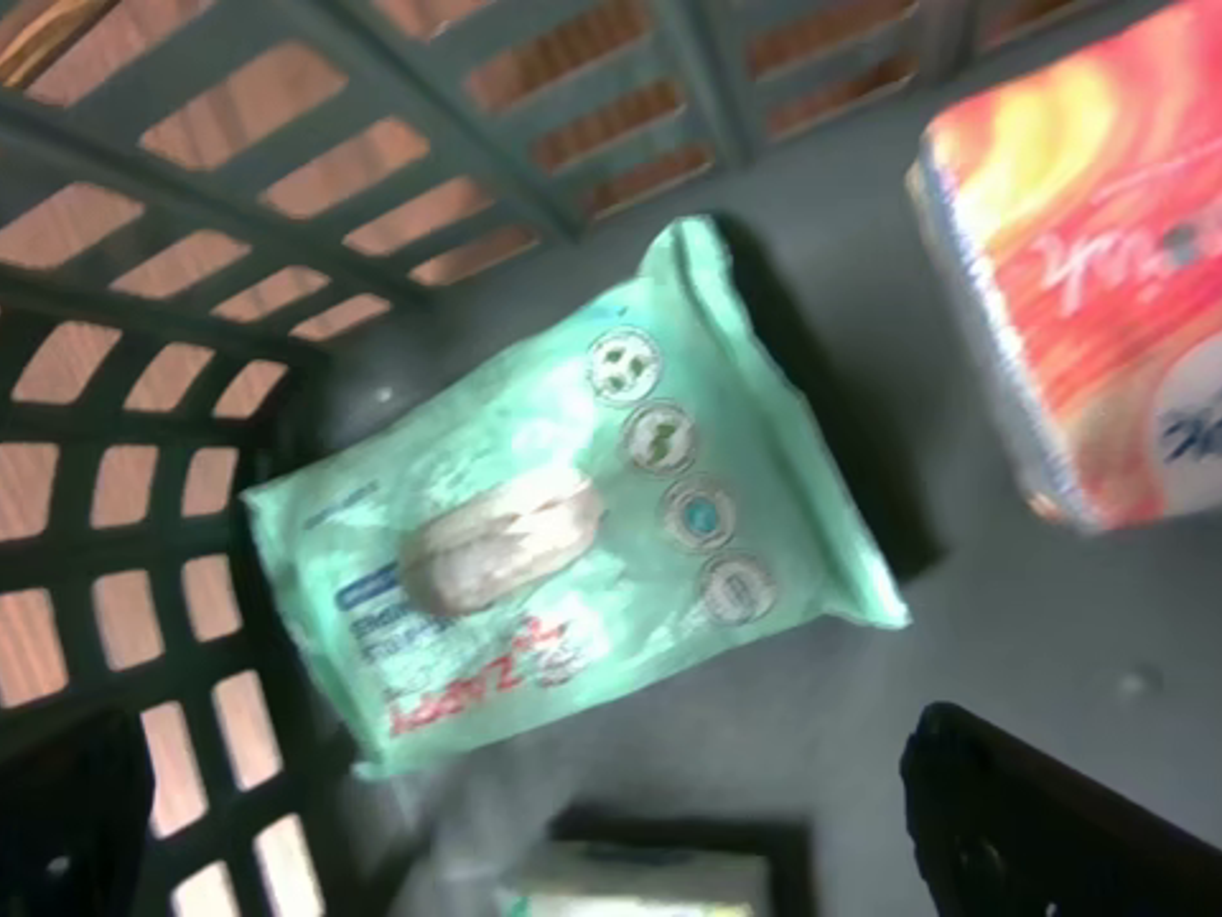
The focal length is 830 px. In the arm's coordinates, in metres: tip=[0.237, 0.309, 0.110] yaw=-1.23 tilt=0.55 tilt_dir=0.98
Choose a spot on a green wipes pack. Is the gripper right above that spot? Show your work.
Green wipes pack: pixel (589, 526)
Spot straight below the gripper: (631, 632)
Gap right in the image ~ -0.008 m
Gap up in the image ~ 0.021 m
Image right, in the arm's axes = (cos(yaw), sin(yaw)) = (cos(-1.23), sin(-1.23)) = (0.334, -0.942)
Image up, in the arm's axes = (-sin(yaw), cos(yaw)) = (0.942, 0.334)
Move = gap right * image right + gap up * image up = -0.008 * (0.334, -0.942) + 0.021 * (0.942, 0.334) = (0.017, 0.015) m
New position = tip + move = (0.237, 0.309) + (0.017, 0.015) = (0.254, 0.324) m
Distance to move = sqrt(0.017**2 + 0.015**2) = 0.023 m
Lined up (within 0.02 m)? 0.023 >= 0.02, so no
